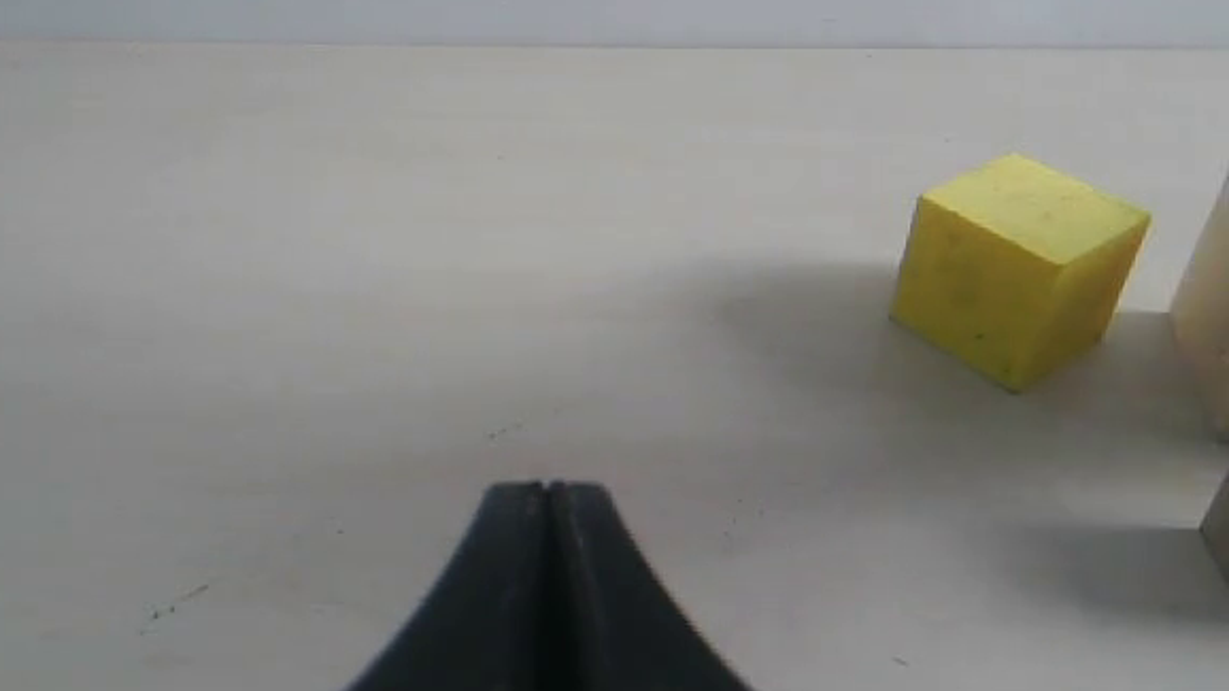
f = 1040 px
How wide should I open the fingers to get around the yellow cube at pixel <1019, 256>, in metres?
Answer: Something like 0.084 metres.
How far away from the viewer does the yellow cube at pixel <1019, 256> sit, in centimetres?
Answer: 37.4 centimetres.
